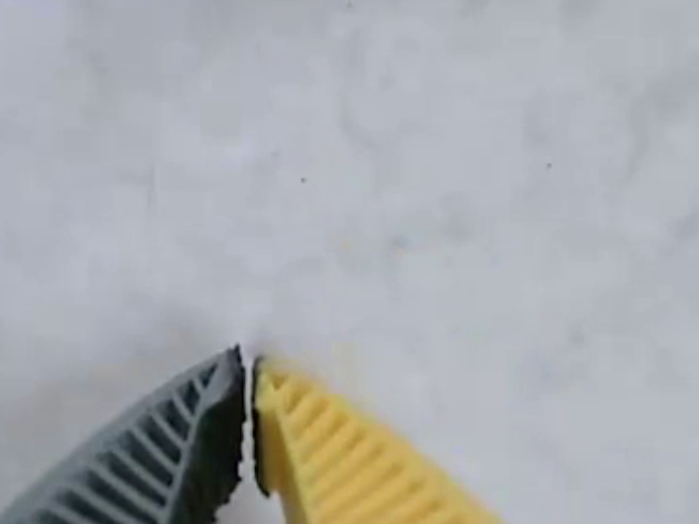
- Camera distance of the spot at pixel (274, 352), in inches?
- Close to 5.9 inches.
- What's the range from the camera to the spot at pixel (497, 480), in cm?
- Roughly 14.0 centimeters from the viewpoint.
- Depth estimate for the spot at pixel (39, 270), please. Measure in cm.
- Estimated at 15.9 centimeters.
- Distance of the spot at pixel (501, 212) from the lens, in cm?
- Approximately 15.2 centimeters.
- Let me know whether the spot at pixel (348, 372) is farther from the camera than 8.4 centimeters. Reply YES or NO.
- YES.
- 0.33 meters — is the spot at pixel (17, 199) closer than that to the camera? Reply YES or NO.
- YES.
